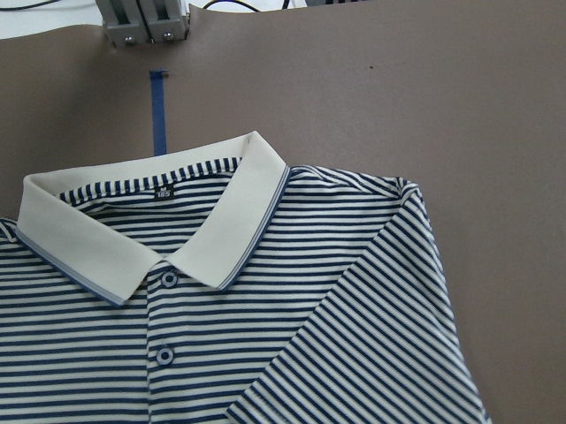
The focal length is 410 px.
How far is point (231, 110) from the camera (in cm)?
33.9
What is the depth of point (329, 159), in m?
0.326
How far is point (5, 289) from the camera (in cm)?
27.3
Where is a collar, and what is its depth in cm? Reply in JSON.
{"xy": [99, 258], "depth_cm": 27.7}
